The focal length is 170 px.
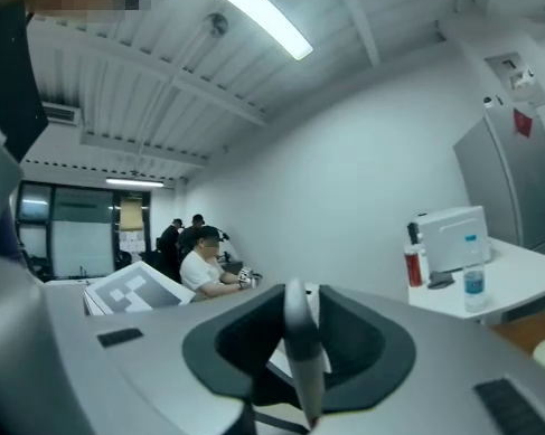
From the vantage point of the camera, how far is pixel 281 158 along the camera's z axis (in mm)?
2167

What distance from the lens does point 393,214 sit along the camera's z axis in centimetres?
128.6

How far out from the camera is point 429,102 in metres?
0.932

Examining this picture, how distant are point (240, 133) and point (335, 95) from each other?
181.9 cm

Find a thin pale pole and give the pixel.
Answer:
[302, 359]

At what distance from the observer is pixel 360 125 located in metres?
1.429

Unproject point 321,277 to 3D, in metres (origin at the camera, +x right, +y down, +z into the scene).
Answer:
(0.537, 0.695, 1.821)

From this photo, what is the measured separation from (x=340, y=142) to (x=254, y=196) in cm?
145.4

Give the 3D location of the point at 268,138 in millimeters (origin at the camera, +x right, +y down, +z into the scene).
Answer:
(-92, -1173, 2345)

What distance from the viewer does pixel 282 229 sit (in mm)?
2182

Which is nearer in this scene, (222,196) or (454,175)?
(454,175)

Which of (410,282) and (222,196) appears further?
(222,196)

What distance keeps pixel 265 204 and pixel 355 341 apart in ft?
7.639

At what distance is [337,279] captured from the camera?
1.691m

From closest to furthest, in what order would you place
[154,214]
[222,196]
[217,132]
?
[217,132] → [222,196] → [154,214]

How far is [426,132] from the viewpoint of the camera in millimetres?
1002

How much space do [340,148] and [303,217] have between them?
0.896m

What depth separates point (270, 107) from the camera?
2231mm
